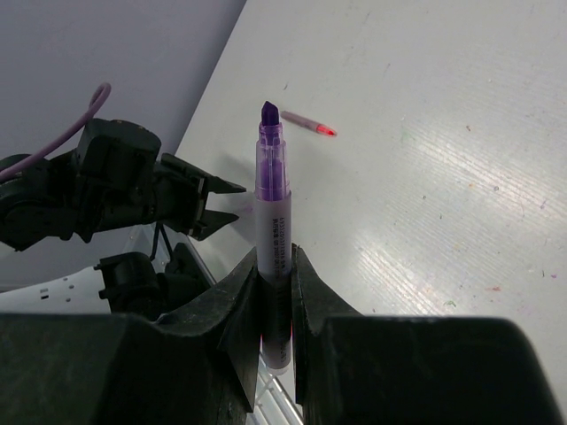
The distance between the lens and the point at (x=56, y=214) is 13 inches.
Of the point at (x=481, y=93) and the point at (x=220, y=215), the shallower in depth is the point at (x=481, y=93).
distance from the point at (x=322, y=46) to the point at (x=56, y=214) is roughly 15 inches
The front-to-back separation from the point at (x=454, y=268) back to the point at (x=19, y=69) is 8 inches.
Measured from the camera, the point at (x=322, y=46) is 19 inches away.
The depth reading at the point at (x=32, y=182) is 13 inches.
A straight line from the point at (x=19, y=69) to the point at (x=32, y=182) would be 13 inches long.
